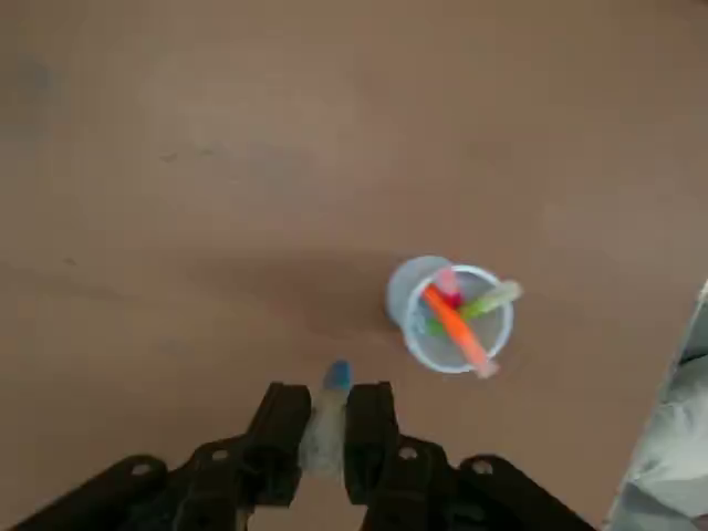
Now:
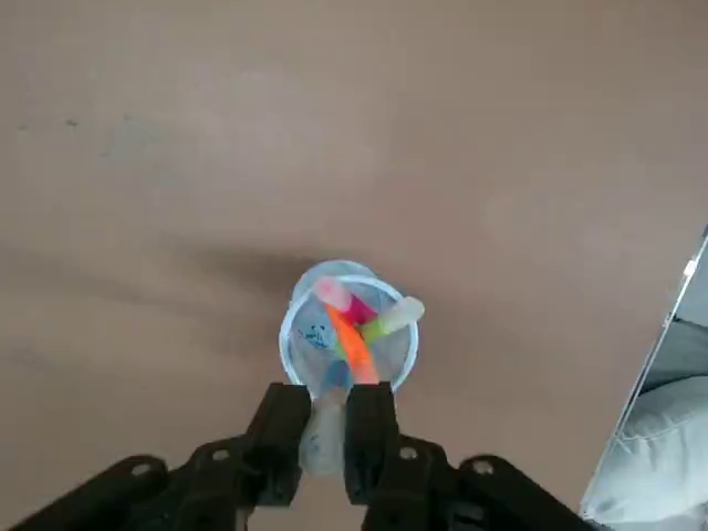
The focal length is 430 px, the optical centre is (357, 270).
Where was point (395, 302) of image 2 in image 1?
[494, 287]
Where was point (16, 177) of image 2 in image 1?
[165, 200]
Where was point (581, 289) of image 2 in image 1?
[626, 273]
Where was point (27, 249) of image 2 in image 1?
[173, 259]
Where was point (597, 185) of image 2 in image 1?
[638, 184]
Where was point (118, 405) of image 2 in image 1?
[245, 387]
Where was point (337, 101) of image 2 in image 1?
[422, 125]
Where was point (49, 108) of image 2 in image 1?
[191, 143]
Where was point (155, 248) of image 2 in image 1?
[275, 253]
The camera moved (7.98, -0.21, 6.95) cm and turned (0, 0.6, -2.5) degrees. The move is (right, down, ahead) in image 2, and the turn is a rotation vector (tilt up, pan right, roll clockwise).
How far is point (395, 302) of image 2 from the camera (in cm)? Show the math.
Same point in image 1: (494, 287)
Lens distortion: small
Corrected for the turn = (494, 287) rotated by (0, -0.6, 2.5) degrees = (488, 293)
Parallax in x = 488 − 395 = 93 px
Pixels from centre = 488 − 357 = 131 px
Depth = (focal length × move right − pixels from centre × move ahead) ÷ parallax = (430 × 7.98 − 131 × 6.95) ÷ 93 = (3431.4 − 910.45) ÷ 93 = 2520.95 ÷ 93 = 27.1 cm
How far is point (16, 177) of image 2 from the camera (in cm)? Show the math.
Same point in image 1: (165, 200)
Lens distortion: small
Corrected for the turn = (165, 200) rotated by (0, -0.6, 2.5) degrees = (163, 191)
Parallax in x = 163 − 16 = 147 px
Pixels from centre = 163 − 357 = -194 px
Depth = (focal length × move right − pixels from centre × move ahead) ÷ parallax = (430 × 7.98 − (-194) × 6.95) ÷ 147 = (3431.4 − (-1348.3)) ÷ 147 = 4779.7 ÷ 147 = 32.5 cm
